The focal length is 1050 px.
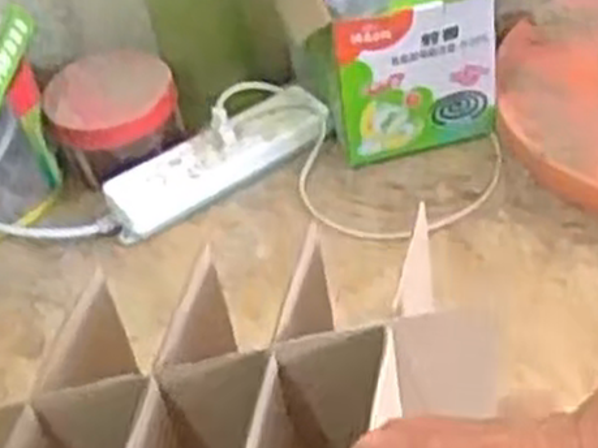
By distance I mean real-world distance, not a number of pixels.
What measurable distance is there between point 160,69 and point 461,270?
30.0 cm

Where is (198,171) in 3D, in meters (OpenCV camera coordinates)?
(-0.079, -0.043, 0.857)

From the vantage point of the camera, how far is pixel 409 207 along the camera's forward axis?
823mm

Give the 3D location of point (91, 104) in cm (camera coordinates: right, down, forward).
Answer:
(-16.6, -9.7, 86.8)

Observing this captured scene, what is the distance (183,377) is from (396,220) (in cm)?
34.1

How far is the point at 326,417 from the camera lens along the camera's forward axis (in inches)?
20.41

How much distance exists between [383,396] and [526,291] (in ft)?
0.857

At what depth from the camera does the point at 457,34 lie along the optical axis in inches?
31.42

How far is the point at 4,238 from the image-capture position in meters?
0.877

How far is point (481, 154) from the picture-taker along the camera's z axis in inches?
33.92

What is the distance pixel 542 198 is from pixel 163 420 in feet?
1.326

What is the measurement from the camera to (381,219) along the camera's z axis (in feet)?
2.690

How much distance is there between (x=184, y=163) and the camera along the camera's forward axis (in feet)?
2.838

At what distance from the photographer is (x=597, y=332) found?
710mm

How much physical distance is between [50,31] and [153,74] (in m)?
0.130

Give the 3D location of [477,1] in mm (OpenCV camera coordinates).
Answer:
(138, -171, 797)

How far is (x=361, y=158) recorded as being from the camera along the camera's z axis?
0.874m

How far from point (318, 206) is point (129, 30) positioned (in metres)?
0.260
